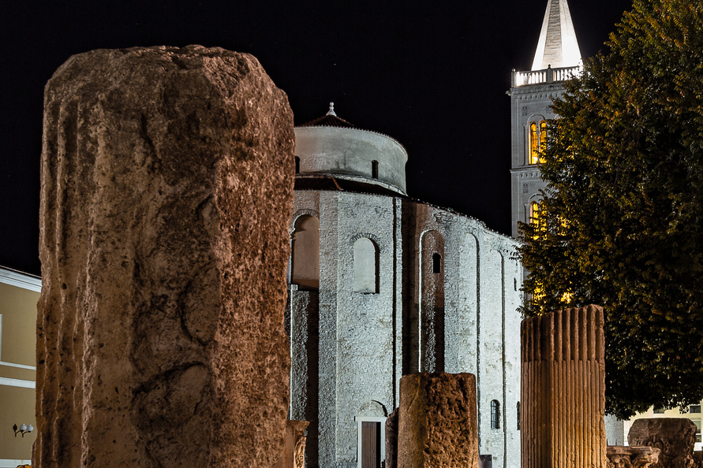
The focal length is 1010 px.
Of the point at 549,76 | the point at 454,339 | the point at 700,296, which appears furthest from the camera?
the point at 549,76

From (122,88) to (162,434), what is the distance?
5.59 ft

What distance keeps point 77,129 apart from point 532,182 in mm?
45094

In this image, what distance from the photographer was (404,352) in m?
36.5

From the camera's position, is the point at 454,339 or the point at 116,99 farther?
the point at 454,339

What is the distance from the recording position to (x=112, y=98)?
16.8 feet

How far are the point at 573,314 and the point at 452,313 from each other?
24714 mm

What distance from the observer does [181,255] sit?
498 cm

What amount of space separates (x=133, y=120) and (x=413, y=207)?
32162 mm

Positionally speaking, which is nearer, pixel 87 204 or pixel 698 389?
pixel 87 204

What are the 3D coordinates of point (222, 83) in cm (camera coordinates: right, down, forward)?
(-64, -75, 520)

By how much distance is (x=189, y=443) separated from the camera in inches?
192

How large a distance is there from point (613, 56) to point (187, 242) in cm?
1575

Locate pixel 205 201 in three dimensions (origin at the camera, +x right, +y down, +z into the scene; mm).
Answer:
(-712, -158, 5053)

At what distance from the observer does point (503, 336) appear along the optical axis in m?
40.3

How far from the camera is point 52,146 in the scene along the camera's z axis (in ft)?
17.5

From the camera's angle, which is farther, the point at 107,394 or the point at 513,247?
the point at 513,247

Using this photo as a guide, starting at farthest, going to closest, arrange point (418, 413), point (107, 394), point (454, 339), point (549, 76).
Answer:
1. point (549, 76)
2. point (454, 339)
3. point (418, 413)
4. point (107, 394)

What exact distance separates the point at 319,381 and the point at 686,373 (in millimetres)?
18654

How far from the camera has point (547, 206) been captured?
18847 millimetres

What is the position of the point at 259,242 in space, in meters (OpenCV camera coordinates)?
(-0.48, 0.05, 5.34)

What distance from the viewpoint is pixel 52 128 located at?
5.34m

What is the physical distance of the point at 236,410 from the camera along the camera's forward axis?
16.5 feet
